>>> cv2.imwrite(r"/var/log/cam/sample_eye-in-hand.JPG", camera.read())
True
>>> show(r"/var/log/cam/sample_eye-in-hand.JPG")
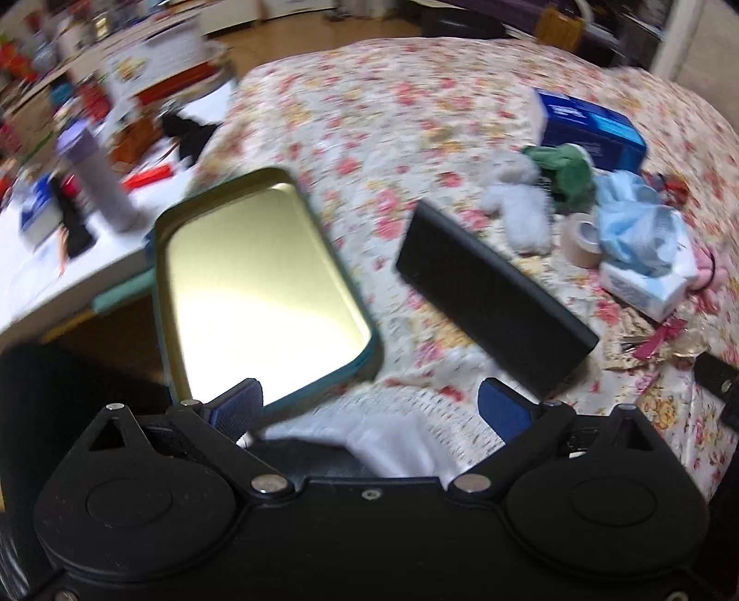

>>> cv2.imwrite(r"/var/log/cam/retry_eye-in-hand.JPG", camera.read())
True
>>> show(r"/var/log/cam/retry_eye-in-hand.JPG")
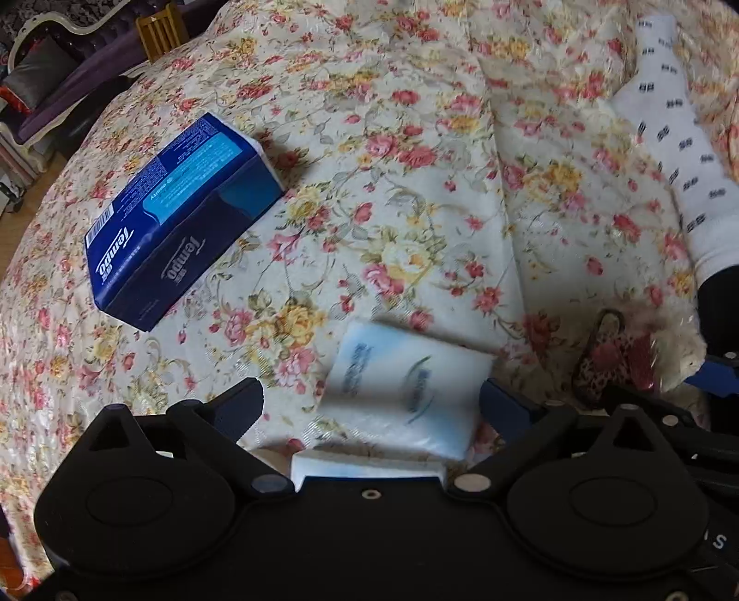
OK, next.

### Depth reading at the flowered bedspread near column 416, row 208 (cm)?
20.7 centimetres, roughly.

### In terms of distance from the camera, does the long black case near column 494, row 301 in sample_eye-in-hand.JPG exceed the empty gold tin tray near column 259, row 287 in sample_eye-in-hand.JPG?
No

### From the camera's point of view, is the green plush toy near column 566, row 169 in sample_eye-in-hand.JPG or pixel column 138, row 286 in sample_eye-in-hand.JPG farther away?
It's pixel column 138, row 286 in sample_eye-in-hand.JPG.

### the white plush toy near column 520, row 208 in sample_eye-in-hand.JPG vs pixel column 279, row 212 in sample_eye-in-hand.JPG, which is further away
It's pixel column 279, row 212 in sample_eye-in-hand.JPG.

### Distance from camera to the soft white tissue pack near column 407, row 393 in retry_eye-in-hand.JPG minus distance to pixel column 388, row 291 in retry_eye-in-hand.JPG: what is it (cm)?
Something like -4.9 centimetres.

